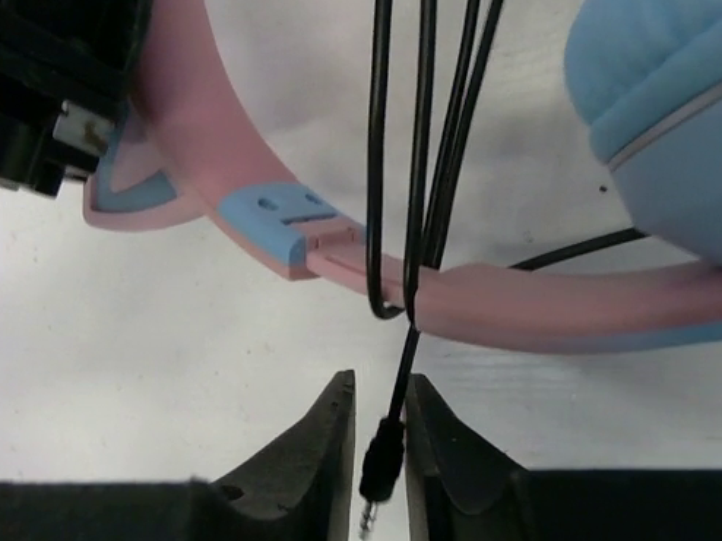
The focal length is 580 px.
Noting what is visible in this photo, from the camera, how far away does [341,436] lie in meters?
0.10

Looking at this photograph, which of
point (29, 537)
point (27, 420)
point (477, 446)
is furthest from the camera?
point (27, 420)

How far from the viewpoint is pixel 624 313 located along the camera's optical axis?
86 mm

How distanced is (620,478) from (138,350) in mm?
263

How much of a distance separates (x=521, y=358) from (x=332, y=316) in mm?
66

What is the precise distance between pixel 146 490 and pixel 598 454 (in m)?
0.15

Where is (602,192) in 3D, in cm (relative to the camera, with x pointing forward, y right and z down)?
(13.7, 5.9, -1.9)

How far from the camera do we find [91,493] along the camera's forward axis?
0.112 feet

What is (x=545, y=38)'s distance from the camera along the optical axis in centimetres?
13.6

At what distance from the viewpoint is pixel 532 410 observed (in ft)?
0.54

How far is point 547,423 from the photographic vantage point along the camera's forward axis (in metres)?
0.16

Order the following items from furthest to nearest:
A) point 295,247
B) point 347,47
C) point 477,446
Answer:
point 347,47, point 295,247, point 477,446

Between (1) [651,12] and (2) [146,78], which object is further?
(2) [146,78]

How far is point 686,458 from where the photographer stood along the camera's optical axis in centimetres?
14.2

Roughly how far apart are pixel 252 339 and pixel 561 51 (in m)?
0.15

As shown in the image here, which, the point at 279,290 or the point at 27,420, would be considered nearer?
the point at 279,290

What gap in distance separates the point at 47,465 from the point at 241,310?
0.752 ft

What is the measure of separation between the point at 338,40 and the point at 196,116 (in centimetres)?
5.6

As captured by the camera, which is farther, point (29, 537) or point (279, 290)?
point (279, 290)

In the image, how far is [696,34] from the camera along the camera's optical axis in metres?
0.07

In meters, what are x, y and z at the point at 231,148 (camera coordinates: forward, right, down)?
(0.131, -0.029, -0.027)

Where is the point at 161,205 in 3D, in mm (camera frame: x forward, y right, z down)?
(133, -45, -15)

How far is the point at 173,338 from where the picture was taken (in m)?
0.25
